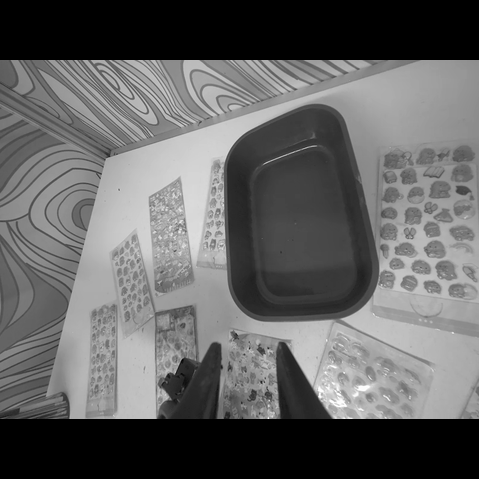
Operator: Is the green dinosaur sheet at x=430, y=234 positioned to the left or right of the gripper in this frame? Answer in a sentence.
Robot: To reach the green dinosaur sheet at x=430, y=234, the hand has to go right.
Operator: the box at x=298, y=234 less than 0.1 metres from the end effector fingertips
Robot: no
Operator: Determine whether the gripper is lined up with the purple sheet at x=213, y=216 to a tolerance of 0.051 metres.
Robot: no
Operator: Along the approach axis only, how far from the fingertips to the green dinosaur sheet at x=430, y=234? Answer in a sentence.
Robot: Along the gripper's pointing direction, the green dinosaur sheet at x=430, y=234 lies ahead of the fingertips by 0.147 metres.
